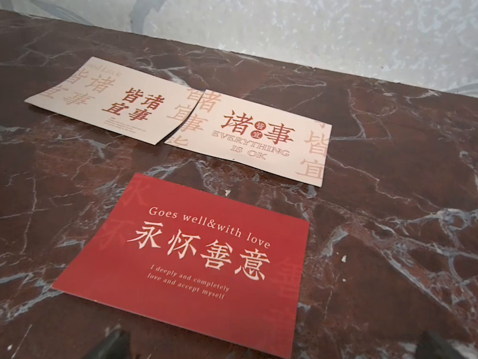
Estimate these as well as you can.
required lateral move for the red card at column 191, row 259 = left
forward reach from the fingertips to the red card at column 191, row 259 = 88 millimetres
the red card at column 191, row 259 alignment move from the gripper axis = left 55 millimetres; down 45 millimetres
